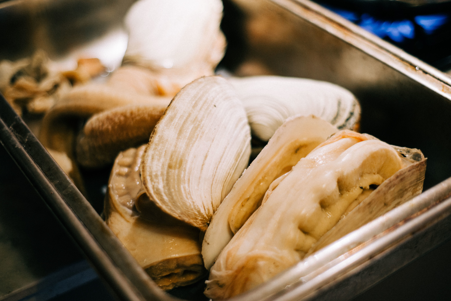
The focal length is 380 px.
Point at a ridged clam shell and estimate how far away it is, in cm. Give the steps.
Pixel: (196, 150)
Endpoints: (176, 217), (221, 77)
Size in the image = √((221 − 176)² + (217 − 77)²) = 147 px
Physical size ≈ 12.5 cm
Depth = focal length × physical size ÷ size in the image = 380 × 12.5 ÷ 147 = 32.3 cm
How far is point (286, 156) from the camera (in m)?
0.325
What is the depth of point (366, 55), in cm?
43.1
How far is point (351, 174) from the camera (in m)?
0.281
